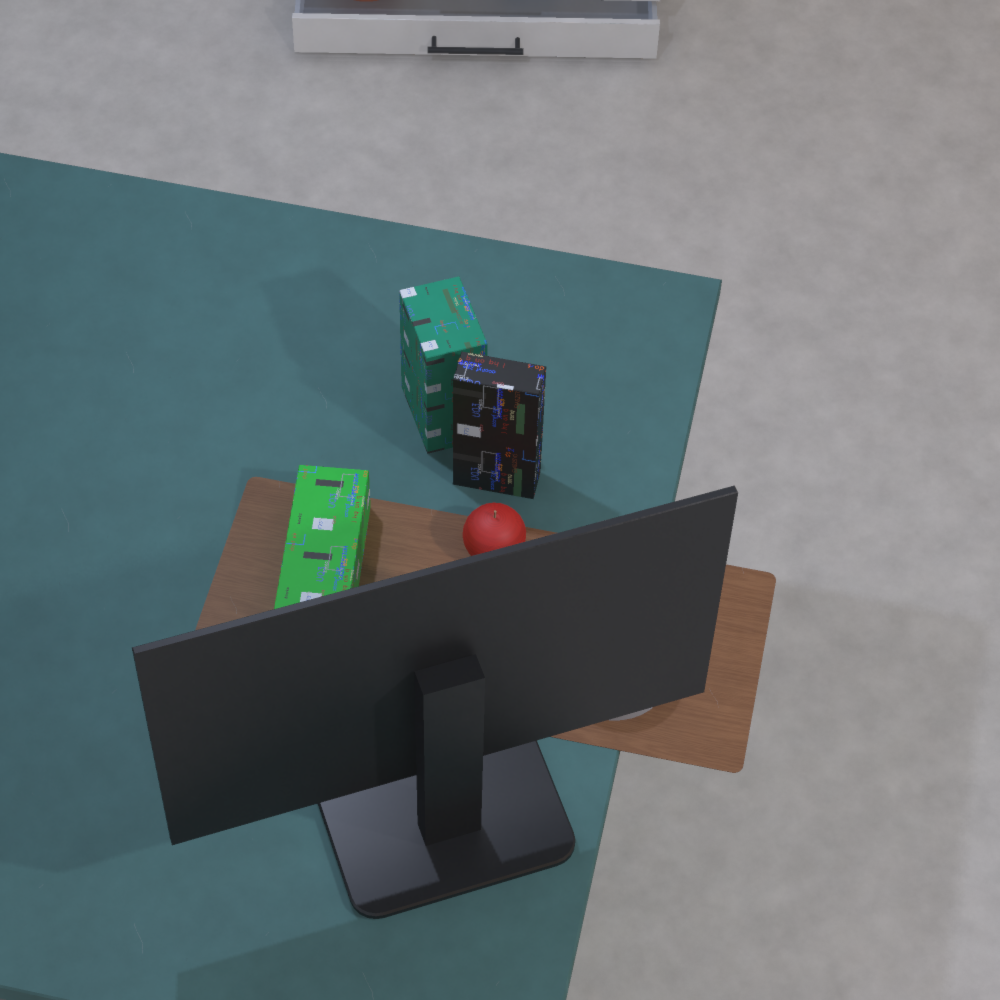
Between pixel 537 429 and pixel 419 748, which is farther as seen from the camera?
pixel 537 429

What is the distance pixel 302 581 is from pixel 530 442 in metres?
0.273

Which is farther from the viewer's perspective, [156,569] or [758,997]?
[758,997]

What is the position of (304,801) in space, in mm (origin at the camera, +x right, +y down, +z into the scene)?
(-176, 271, 2094)

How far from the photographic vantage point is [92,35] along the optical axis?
3.904 metres

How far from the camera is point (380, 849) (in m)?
2.179

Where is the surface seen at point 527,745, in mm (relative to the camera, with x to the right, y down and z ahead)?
(27, 237, 2248)

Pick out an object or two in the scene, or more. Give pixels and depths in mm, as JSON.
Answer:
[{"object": "box", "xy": [435, 353], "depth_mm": 2343}]

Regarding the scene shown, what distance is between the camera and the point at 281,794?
6.793ft

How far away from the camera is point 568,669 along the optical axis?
2065 mm

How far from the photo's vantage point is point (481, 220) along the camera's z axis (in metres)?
3.672

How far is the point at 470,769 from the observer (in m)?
2.094

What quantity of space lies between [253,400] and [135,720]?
0.410 meters

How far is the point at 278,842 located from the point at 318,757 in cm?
18.7

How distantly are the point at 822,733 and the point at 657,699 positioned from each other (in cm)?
101.6

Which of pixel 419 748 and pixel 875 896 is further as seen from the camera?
pixel 875 896

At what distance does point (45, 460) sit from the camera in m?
2.454

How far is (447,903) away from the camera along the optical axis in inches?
85.01
